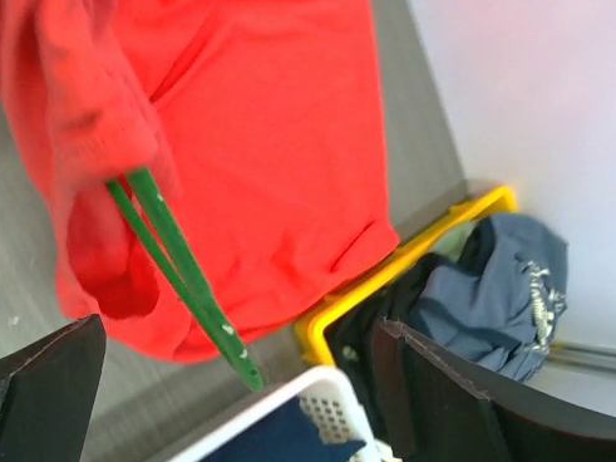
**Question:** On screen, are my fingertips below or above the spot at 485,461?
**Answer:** Above.

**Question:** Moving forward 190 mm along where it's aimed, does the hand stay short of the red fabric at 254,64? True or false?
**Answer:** True.

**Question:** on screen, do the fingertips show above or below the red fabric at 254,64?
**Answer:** Below.

